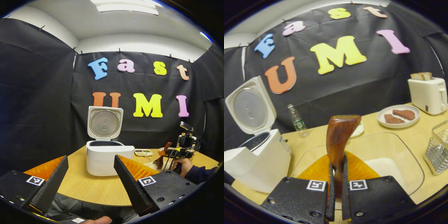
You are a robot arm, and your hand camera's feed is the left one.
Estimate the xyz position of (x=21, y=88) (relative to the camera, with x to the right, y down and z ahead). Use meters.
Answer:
(-0.680, -0.215, 0.503)

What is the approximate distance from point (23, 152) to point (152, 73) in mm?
1643

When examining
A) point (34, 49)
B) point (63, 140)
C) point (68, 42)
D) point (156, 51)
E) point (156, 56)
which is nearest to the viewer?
point (34, 49)

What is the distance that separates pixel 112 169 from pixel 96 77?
3.576 feet

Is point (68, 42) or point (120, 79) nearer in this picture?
point (120, 79)

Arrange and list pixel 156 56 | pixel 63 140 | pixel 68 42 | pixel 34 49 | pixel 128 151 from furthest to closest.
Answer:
pixel 68 42 → pixel 156 56 → pixel 63 140 → pixel 34 49 → pixel 128 151

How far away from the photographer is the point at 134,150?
0.82m

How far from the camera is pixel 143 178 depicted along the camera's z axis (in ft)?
0.23

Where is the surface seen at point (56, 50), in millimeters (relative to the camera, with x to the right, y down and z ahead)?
(-571, -790, 778)

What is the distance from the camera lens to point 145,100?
1063 millimetres

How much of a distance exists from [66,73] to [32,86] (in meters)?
0.49

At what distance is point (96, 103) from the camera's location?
3.579 feet

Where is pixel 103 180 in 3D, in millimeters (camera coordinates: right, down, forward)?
(-19, 345, 341)

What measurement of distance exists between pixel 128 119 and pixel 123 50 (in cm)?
108.6

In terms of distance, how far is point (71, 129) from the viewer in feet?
3.50

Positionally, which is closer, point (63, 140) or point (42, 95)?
point (42, 95)

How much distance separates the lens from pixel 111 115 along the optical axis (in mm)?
633

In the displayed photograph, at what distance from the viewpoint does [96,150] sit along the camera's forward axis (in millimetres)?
359

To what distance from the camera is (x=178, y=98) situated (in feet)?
3.31

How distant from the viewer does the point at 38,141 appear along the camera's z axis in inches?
26.05

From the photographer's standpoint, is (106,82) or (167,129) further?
(106,82)

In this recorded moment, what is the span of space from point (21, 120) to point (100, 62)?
3.818 ft

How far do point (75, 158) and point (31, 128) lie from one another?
1.544 feet
